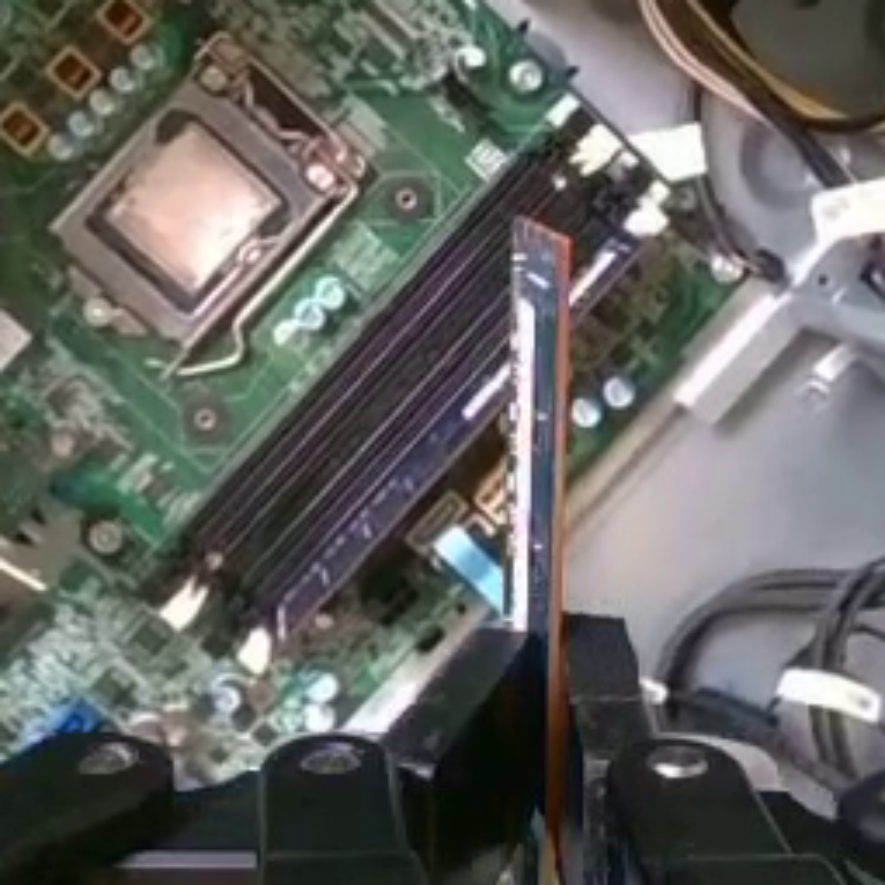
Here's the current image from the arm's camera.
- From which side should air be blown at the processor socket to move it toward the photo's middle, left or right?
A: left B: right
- A
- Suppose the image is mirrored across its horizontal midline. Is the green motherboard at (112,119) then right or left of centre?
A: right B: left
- B
